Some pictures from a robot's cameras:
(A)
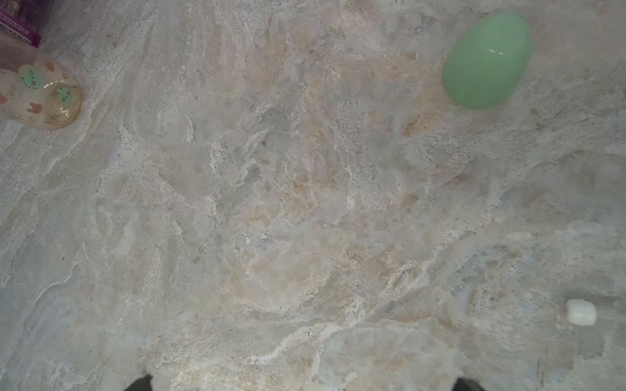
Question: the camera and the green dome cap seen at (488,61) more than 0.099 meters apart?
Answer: yes

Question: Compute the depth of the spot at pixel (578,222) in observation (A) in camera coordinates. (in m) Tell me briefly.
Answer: The camera is 0.249 meters from the spot at pixel (578,222) in observation (A).

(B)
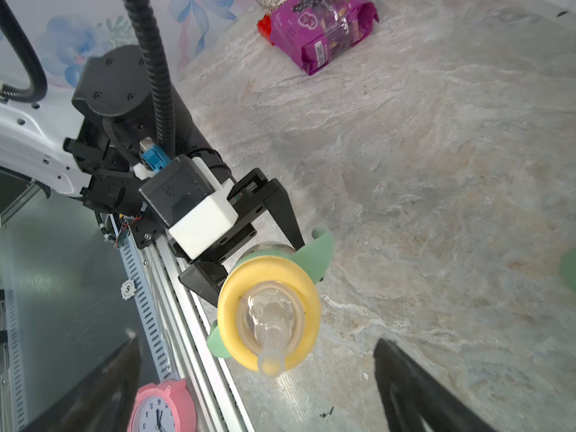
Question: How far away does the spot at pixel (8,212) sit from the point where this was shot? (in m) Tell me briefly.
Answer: Roughly 0.647 meters from the viewpoint.

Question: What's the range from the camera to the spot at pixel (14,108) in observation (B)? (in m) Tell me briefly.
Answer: Looks like 0.189 meters.

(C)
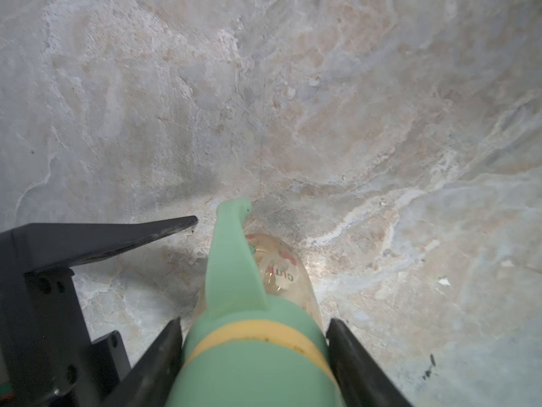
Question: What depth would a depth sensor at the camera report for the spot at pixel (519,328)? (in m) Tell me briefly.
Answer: Roughly 0.184 meters from the viewpoint.

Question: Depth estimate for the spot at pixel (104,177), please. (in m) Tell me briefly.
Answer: Maybe 0.175 meters.

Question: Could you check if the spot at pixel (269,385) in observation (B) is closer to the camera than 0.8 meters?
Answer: yes

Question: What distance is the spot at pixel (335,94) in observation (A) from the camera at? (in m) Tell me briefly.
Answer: 0.301 meters from the camera.

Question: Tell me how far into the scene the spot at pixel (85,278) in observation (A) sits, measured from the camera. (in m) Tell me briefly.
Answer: About 0.315 meters.

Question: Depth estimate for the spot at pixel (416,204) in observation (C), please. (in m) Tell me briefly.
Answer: Looks like 0.168 meters.

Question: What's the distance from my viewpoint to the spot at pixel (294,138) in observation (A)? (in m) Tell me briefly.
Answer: I'd say 0.301 meters.

